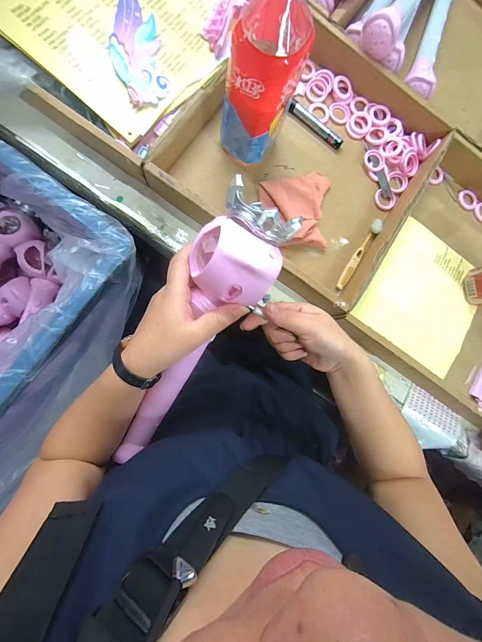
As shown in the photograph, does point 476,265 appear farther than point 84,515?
Yes

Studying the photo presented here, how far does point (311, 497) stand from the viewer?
0.834ft

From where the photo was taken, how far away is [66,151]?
1.323 ft

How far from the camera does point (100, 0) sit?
36.8 cm

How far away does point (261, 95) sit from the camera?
31.8 centimetres

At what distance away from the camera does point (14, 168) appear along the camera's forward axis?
0.37 m

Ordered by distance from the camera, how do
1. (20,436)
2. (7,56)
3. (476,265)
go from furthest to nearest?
(476,265)
(20,436)
(7,56)

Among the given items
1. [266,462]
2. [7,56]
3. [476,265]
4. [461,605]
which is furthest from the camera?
[476,265]

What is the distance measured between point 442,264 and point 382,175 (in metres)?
0.18

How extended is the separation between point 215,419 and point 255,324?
0.541 ft

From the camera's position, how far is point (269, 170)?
45.2 centimetres

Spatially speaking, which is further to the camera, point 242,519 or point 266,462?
point 266,462

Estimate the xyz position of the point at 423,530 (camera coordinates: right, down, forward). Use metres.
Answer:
(0.191, 0.219, 0.288)

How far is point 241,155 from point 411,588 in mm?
507

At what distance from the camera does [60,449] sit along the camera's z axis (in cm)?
30.6

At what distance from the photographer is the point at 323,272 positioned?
447 millimetres

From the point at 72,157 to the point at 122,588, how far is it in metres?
0.50

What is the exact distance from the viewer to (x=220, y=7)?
40.5cm

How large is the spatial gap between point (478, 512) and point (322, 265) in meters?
0.82

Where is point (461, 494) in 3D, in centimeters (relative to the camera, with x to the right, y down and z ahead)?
(60.8, 48.0, 76.0)

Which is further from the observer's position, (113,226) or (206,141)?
(206,141)

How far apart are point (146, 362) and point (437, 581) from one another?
276 mm

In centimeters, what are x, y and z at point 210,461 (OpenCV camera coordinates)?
(-3.0, 13.8, 27.1)
